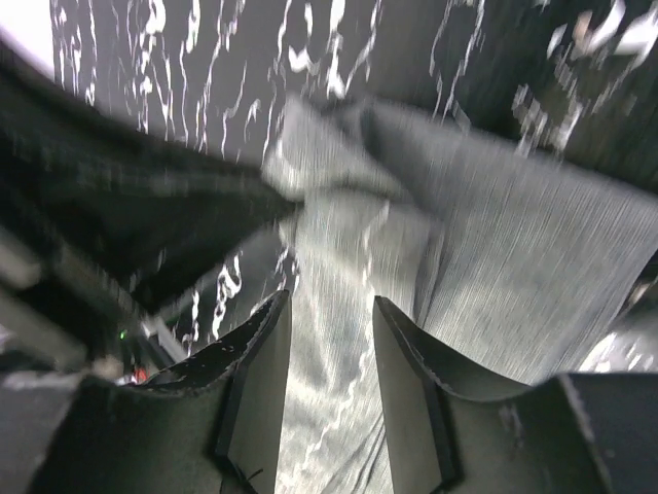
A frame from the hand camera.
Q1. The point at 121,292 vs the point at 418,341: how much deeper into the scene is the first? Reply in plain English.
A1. 4.1 cm more distance.

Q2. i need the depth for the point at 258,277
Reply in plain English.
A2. It's roughly 29.0 cm from the lens.

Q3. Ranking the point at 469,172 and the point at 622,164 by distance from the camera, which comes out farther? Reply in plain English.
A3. It's the point at 469,172.

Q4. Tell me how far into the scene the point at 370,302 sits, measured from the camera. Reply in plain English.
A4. Around 19.1 cm.

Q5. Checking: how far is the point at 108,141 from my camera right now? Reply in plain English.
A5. The point at 108,141 sits about 12.2 cm away.

